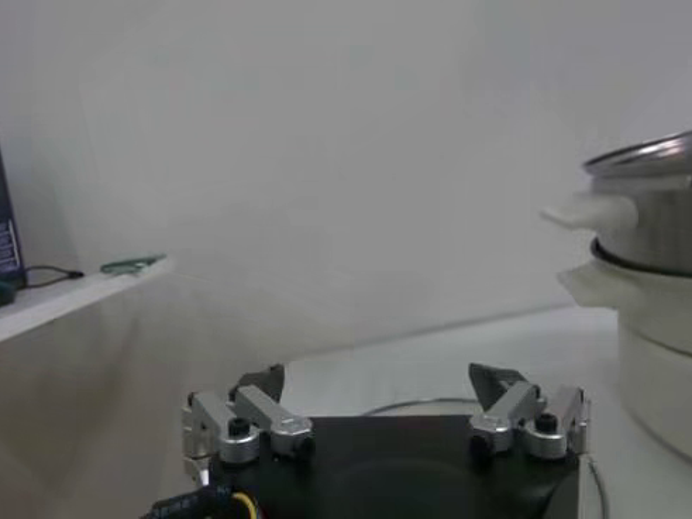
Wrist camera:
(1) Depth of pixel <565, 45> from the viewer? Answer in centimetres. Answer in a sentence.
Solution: The depth at pixel <565, 45> is 61.3cm.
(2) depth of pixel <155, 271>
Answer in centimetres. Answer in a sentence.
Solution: The camera is separated from pixel <155, 271> by 58.4cm.
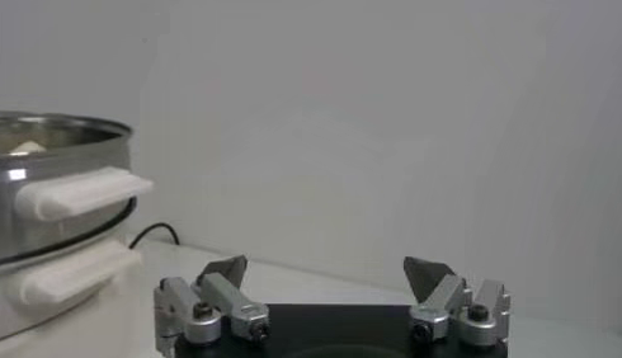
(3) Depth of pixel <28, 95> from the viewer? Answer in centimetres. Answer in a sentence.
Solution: The depth at pixel <28, 95> is 73.6cm.
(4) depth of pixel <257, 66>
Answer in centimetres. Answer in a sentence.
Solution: The camera is separated from pixel <257, 66> by 59.3cm.
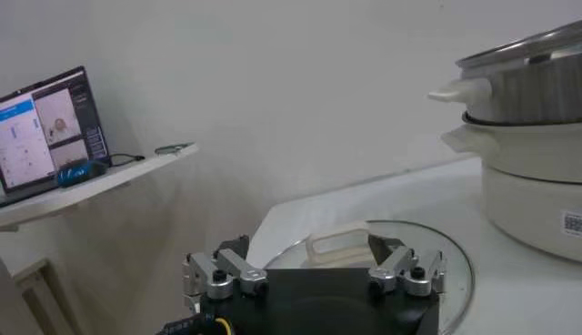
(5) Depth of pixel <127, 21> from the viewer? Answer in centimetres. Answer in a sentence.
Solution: The depth at pixel <127, 21> is 72.7cm.
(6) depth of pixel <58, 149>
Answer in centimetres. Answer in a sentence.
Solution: The camera is separated from pixel <58, 149> by 74.0cm.
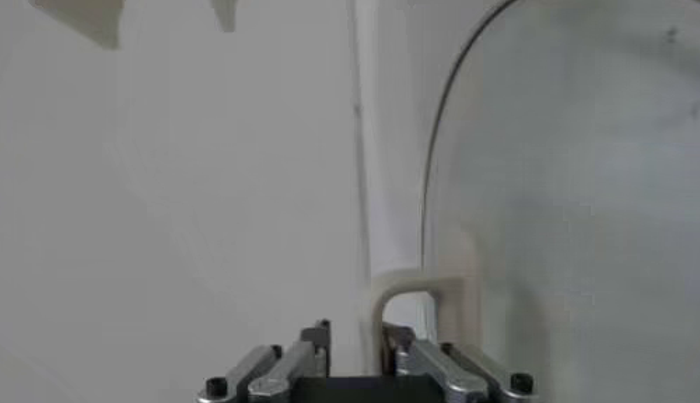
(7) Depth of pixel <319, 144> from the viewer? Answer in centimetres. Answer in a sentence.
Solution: The depth at pixel <319, 144> is 53.9cm.
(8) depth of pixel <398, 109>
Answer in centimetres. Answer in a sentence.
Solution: The camera is separated from pixel <398, 109> by 39.2cm.
